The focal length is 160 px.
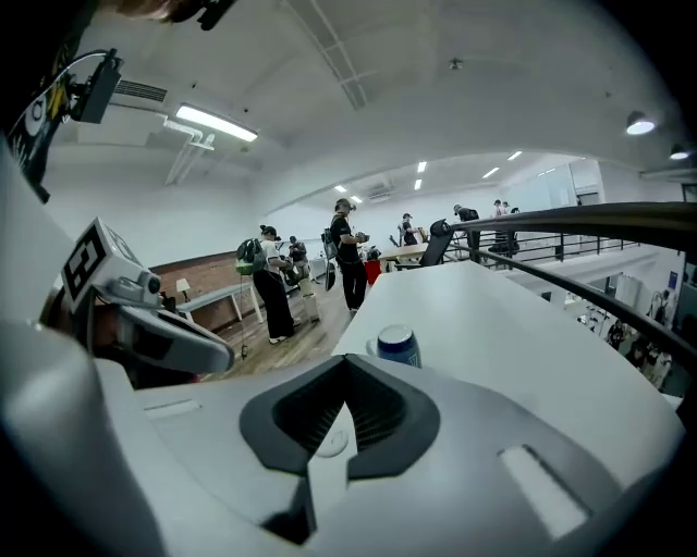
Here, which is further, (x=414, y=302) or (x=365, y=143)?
(x=365, y=143)

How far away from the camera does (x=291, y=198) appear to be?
121.92 inches

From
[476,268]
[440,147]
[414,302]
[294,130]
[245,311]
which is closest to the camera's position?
[414,302]

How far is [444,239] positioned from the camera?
1.455 m

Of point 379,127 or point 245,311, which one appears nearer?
point 379,127

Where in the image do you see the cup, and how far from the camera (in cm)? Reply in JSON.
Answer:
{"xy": [398, 345], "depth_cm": 22.0}

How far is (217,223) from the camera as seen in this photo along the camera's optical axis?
2663 millimetres

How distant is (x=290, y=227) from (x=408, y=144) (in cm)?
367.9

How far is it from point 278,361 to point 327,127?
3.775m

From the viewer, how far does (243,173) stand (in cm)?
300.1

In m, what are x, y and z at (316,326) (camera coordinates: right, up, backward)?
(-0.444, -0.714, -2.231)

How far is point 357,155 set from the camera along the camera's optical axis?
245.3 cm

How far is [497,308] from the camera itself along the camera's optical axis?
0.360m

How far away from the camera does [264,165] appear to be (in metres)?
3.065

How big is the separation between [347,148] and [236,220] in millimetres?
2683

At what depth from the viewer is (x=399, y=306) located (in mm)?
557

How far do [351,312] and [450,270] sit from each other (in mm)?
1836

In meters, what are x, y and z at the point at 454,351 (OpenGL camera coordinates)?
(0.214, -0.152, -0.279)
